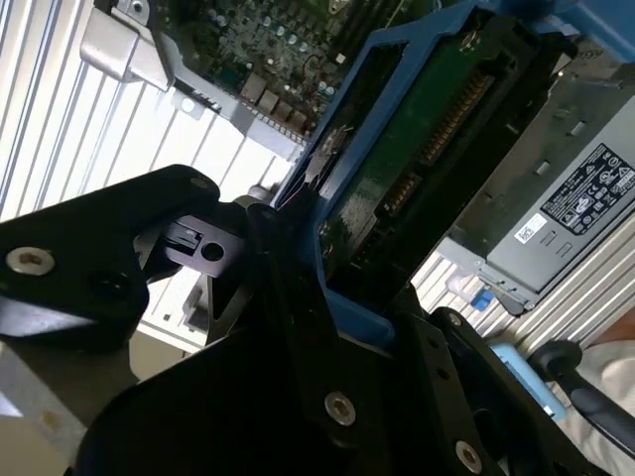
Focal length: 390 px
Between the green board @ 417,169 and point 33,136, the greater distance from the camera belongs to point 33,136.
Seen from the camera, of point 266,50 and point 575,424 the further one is point 575,424.
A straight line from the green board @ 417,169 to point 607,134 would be 0.271 meters long.
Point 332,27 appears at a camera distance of 0.387 meters.
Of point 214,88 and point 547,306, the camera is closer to point 214,88.
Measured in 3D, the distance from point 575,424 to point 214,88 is 1.013 meters.
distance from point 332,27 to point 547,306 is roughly 0.468 meters
